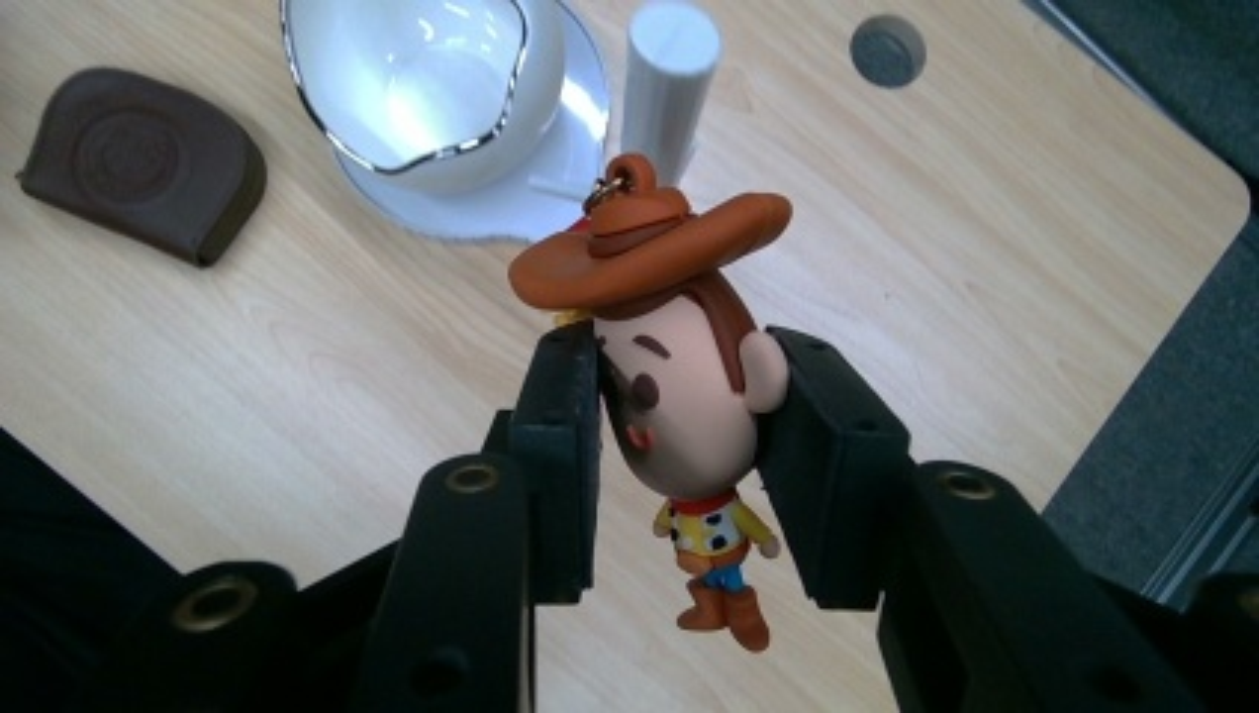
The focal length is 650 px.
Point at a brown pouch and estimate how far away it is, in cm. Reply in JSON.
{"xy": [146, 161], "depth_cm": 35.1}
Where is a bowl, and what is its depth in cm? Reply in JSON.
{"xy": [426, 75], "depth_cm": 37.7}
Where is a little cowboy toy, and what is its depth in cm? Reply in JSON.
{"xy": [693, 366], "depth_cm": 9.7}
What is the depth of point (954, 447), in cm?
39.3
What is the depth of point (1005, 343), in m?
0.401
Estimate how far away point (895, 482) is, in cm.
7.7
